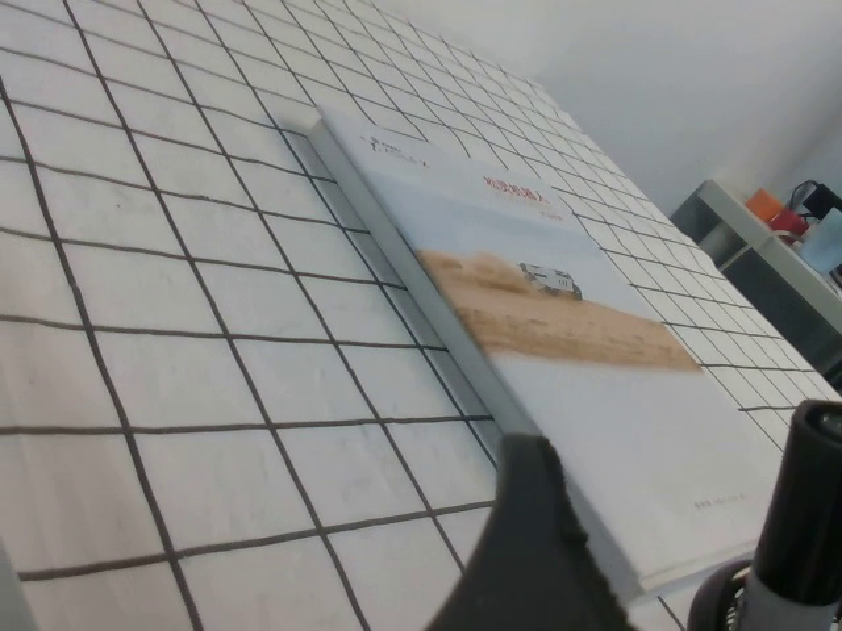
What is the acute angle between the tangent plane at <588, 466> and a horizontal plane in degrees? ~1°
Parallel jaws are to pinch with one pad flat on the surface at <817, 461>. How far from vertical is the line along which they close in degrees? ~68°
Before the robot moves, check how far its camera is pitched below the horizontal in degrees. ~27°
